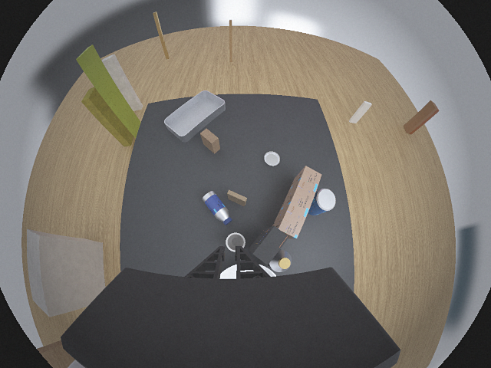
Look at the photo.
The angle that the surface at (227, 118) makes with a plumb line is 90 degrees.
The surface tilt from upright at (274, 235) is 89 degrees.
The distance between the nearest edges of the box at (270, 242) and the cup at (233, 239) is 2 centimetres.
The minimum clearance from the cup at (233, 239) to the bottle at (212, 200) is 4 centimetres.
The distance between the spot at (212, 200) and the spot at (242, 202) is 10 centimetres.
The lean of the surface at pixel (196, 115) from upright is 90 degrees.
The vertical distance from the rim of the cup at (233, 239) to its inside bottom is 8 centimetres.
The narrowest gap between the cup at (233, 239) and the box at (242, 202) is 10 centimetres.
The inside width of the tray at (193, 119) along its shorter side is 14 centimetres.
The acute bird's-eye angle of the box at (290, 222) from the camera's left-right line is 62 degrees.
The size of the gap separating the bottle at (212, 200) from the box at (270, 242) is 10 centimetres.
